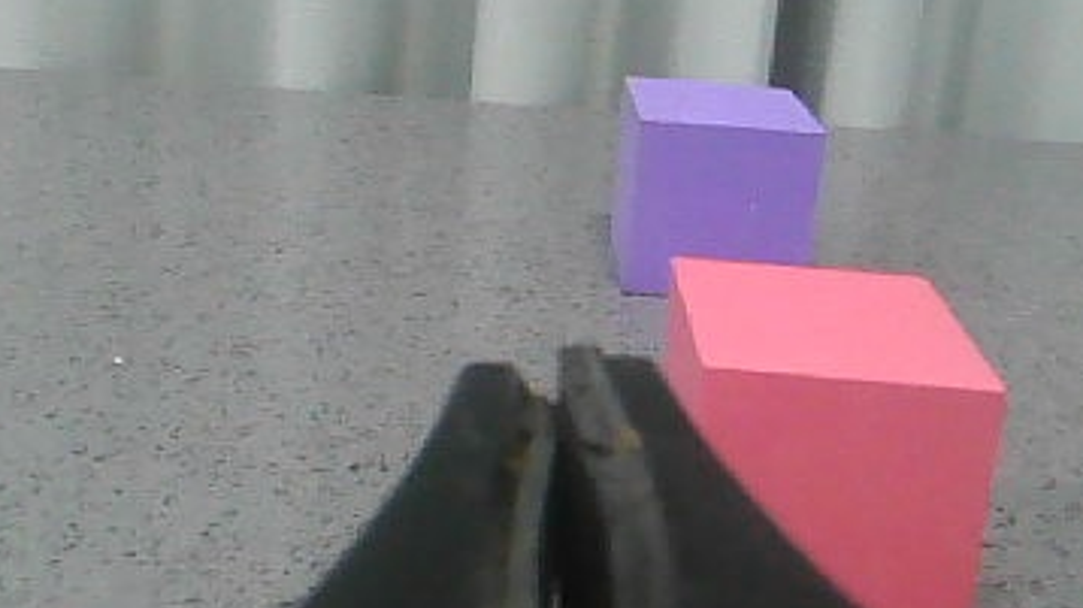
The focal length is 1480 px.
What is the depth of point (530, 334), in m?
0.447
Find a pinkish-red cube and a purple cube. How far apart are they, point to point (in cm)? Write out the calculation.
Pinkish-red cube: at (848, 437), depth: about 29.1 cm
Purple cube: at (715, 186), depth: about 47.8 cm
Gap in the image plane: about 4.1 cm
Depth gap = 47.8 - 29.1 = 18.7 cm
Straight-line distance = sqrt(gap in the image plane^2 + depth gap^2) = sqrt(4.1^2 + 18.7^2) = 19.1 cm
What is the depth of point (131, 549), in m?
0.318
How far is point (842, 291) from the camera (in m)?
0.333
